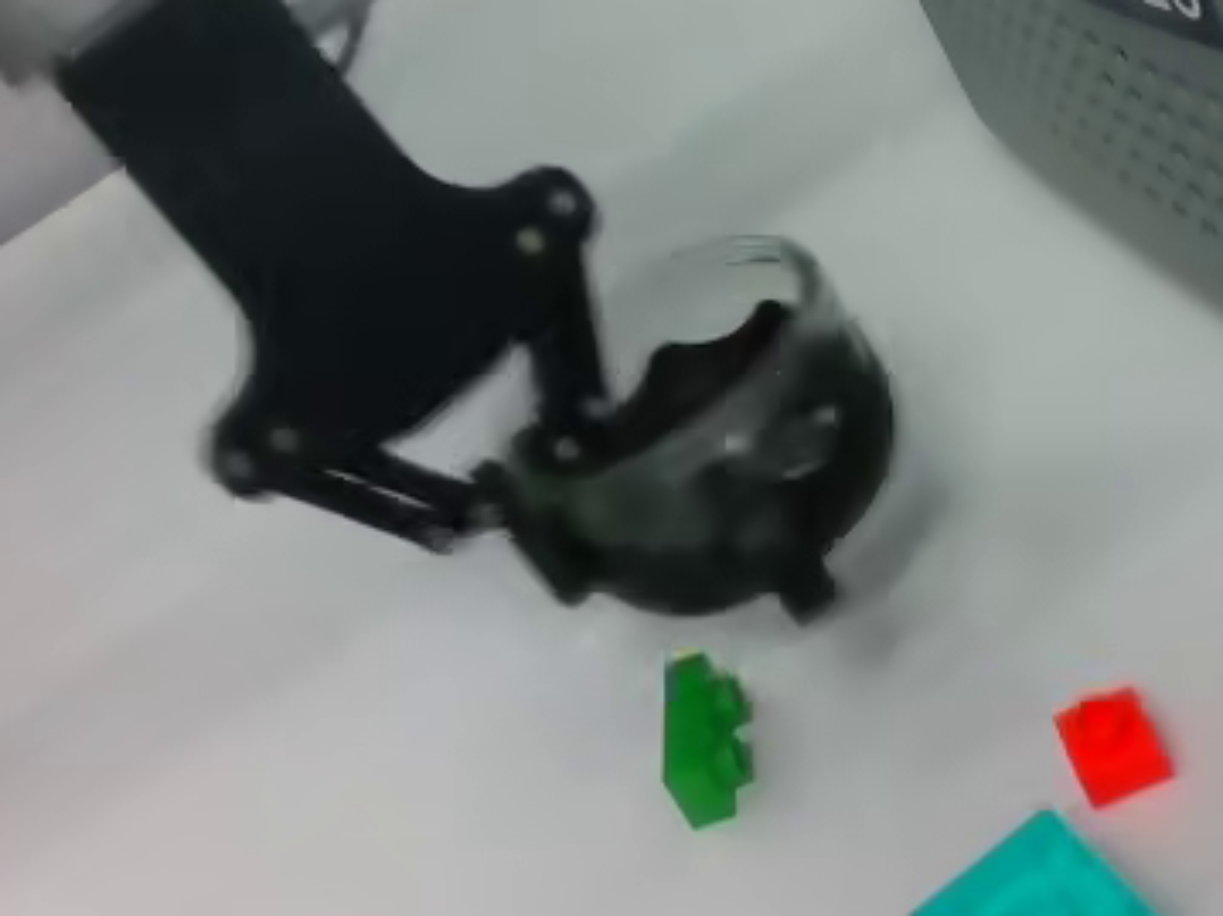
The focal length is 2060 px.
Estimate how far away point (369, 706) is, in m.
0.494
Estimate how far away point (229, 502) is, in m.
0.594
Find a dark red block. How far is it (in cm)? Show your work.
Pixel: (1115, 747)
Edge pixels: (1094, 700), (1133, 791)
Size in the image = sqrt((1133 - 1094)^2 + (791 - 700)^2) = 99 px
True size ≈ 1.7 cm
Distance = focal length * true size / size in the image = 2060 * 1.7 / 99 = 35.4 cm
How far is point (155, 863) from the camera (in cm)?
48.7
